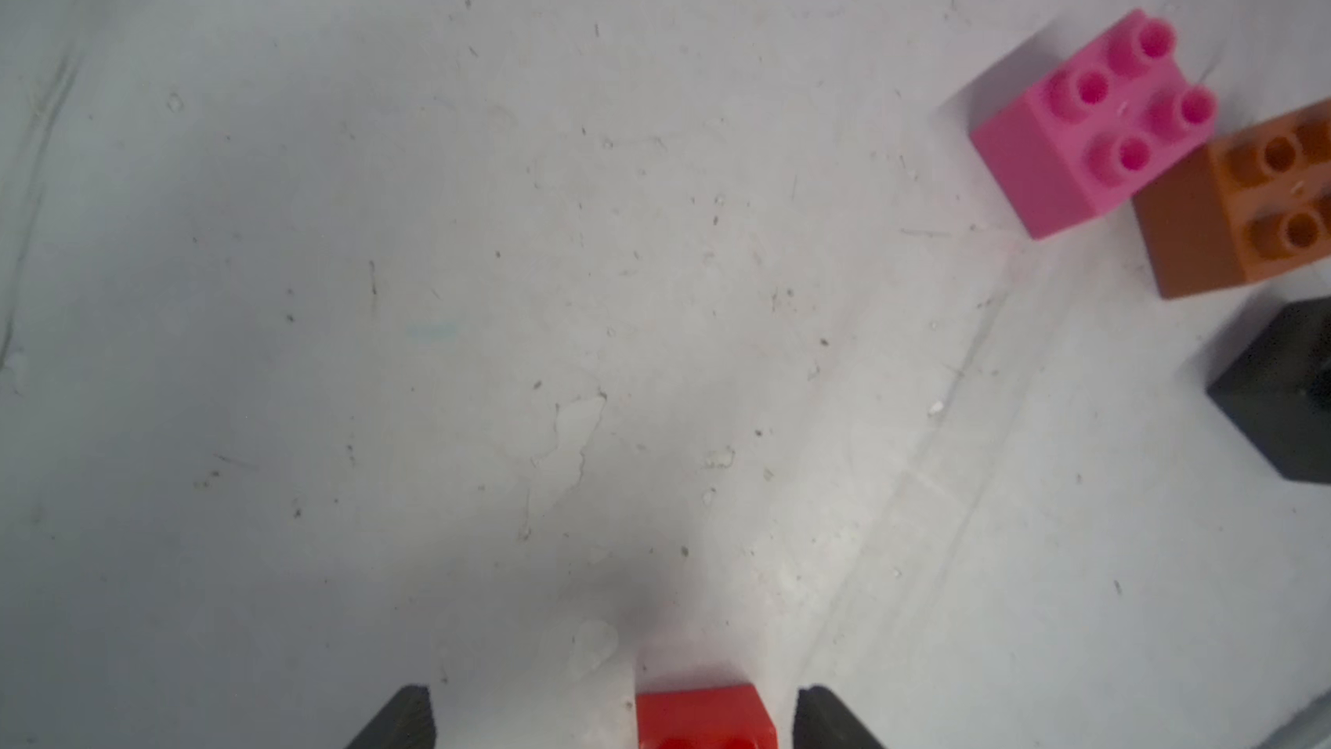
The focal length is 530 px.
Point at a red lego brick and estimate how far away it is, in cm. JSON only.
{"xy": [707, 736], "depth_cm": 12.0}
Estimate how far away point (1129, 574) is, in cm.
13.6
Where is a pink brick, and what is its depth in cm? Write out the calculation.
Pixel: (1114, 117)
Edges: (1056, 70), (1142, 186)
Size in the image = √((1142 - 1056)² + (186 - 70)²) = 144 px
Physical size ≈ 3.0 cm
Distance = focal length × physical size / size in the image = 530 × 3.0 / 144 = 11.0 cm
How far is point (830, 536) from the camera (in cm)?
13.6
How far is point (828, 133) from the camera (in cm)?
13.4
